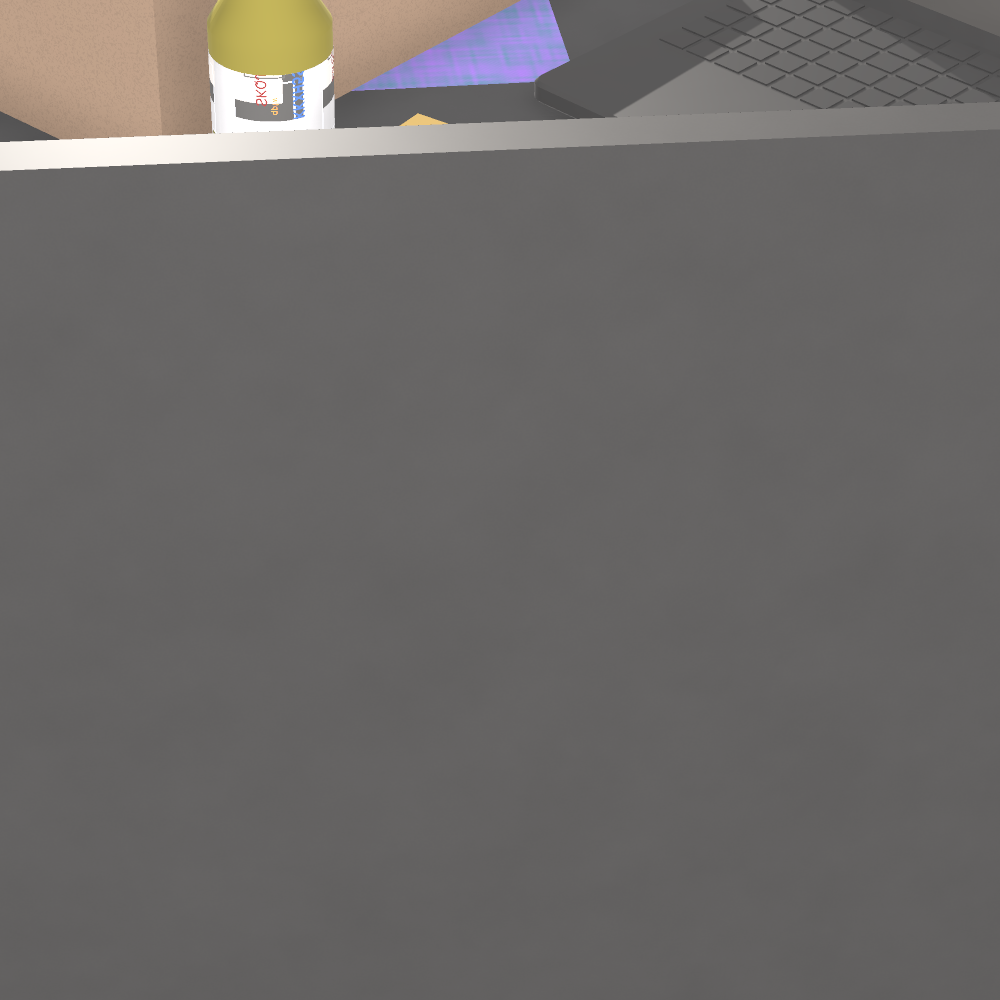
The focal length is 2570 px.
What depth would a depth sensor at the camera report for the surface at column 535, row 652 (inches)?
~40.9in
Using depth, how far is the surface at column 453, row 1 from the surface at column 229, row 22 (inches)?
~9.1in
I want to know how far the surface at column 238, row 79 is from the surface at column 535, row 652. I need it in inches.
~13.0in
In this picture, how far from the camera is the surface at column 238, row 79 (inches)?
~47.1in
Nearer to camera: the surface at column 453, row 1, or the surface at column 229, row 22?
the surface at column 229, row 22
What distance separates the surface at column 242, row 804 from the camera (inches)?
~42.1in
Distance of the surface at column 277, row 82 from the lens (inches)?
~47.0in
